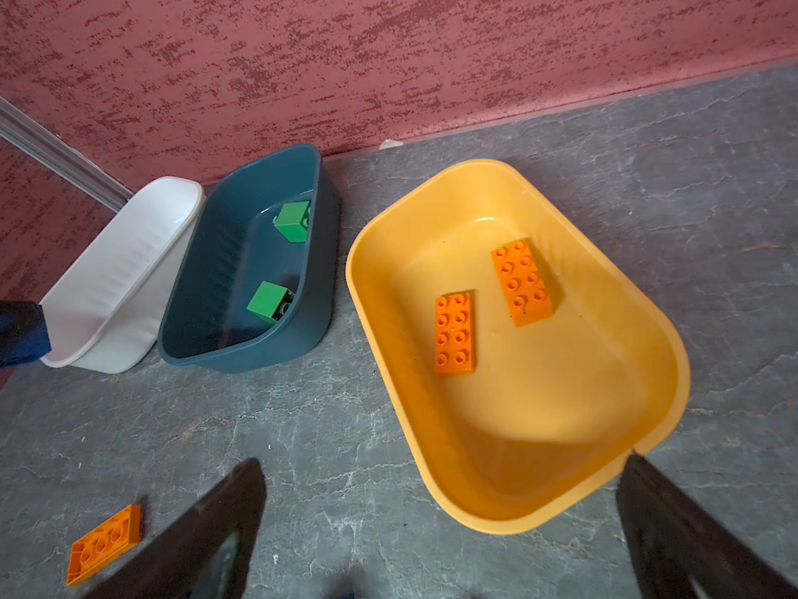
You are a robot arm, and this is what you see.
The orange plastic brick at x=530, y=304 vs the yellow tub at x=526, y=432: smaller in real life is the orange plastic brick.
To place the orange plastic brick at x=530, y=304 at the white tub at x=146, y=228, the robot would have to move it horizontally to the left in the image.
Relative to the yellow tub at x=526, y=432, the white tub at x=146, y=228 is on the left in the image.
For the yellow tub at x=526, y=432 versus the white tub at x=146, y=228 in the camera frame, the vertical direction is down.
To place the white tub at x=146, y=228 at the orange lego at x=454, y=320, the robot would have to move it horizontally to the right in the image.
Relative to the yellow tub at x=526, y=432, the white tub at x=146, y=228 in camera depth is farther.
